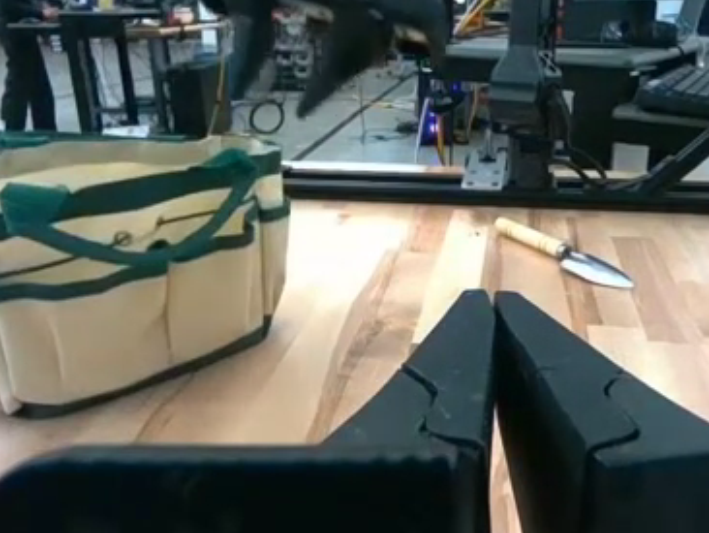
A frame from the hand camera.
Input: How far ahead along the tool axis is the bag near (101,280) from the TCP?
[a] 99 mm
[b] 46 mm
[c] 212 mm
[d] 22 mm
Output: c
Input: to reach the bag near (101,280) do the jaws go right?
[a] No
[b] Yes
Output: a
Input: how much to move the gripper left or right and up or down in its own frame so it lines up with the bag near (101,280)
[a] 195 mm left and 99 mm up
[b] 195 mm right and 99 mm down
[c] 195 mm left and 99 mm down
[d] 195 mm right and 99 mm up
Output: c
